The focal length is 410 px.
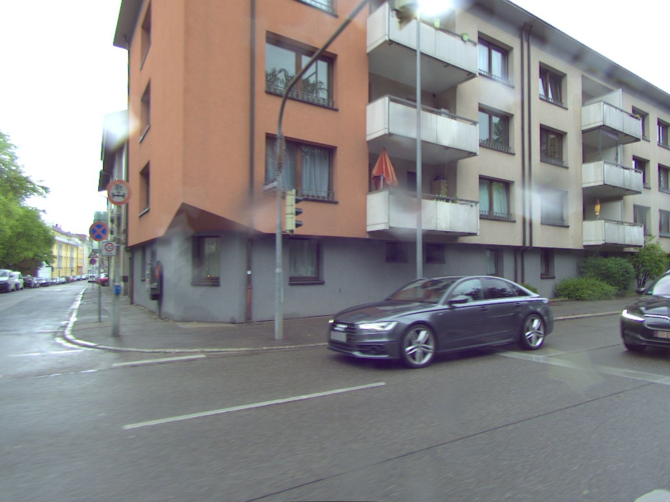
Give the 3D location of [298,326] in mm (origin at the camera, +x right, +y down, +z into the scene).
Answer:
(-910, 1829, 10301)

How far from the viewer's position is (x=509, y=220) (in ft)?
57.0

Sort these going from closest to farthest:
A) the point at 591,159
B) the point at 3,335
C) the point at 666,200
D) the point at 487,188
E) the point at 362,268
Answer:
1. the point at 3,335
2. the point at 362,268
3. the point at 487,188
4. the point at 591,159
5. the point at 666,200

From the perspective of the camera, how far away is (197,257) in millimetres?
11810

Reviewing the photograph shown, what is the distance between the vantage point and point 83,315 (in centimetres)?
1365

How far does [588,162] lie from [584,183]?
93 centimetres

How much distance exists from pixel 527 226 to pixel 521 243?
839 mm

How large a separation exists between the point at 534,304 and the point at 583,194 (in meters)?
18.3

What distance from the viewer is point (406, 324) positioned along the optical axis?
641 centimetres

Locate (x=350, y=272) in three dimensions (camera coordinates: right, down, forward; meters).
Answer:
(0.49, 0.65, 13.27)

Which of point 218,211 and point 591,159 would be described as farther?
point 591,159

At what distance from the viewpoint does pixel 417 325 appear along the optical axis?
6.50m

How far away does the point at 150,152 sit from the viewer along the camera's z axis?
13.5 m

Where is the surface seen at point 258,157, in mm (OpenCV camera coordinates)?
(-2073, -2443, 11166)

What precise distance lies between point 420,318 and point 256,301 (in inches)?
238

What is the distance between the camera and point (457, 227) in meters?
14.2

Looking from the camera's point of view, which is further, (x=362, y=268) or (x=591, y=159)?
(x=591, y=159)

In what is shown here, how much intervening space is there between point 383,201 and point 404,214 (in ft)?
2.92

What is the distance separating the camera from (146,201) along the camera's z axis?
1509 cm

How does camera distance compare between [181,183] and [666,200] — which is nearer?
[181,183]

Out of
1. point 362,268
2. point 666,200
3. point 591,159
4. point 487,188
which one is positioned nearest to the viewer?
point 362,268

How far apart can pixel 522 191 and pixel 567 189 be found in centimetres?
390

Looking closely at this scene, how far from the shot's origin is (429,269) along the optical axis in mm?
15211
